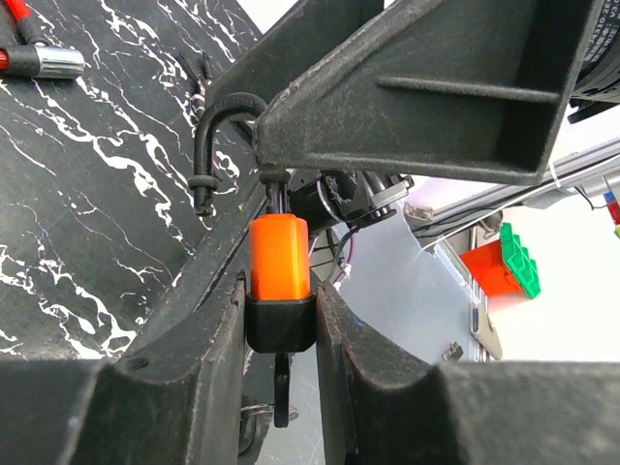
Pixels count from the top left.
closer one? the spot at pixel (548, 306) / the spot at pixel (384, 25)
the spot at pixel (384, 25)

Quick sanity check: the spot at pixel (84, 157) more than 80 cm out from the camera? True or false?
false

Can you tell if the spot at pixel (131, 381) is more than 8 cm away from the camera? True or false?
false

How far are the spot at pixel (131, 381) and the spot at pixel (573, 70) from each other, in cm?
approx. 12.4 cm

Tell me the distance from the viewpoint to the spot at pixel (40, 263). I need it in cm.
approx. 28.8 cm

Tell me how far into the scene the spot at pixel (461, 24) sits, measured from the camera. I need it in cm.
approx. 11.3 cm

